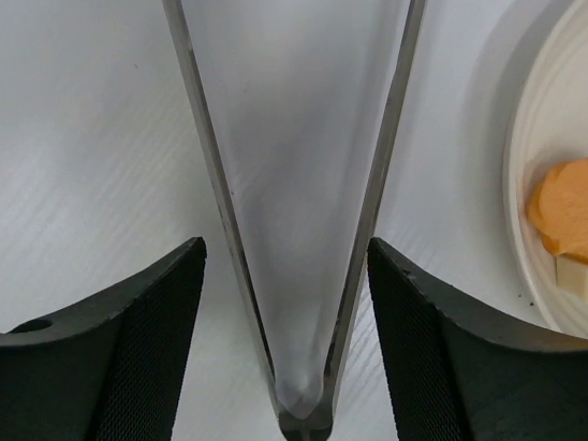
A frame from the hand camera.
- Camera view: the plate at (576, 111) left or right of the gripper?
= right
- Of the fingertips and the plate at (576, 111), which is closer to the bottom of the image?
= the fingertips
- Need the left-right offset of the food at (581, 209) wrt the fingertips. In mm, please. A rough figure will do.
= right 117
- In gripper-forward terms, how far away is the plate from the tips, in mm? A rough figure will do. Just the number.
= 58
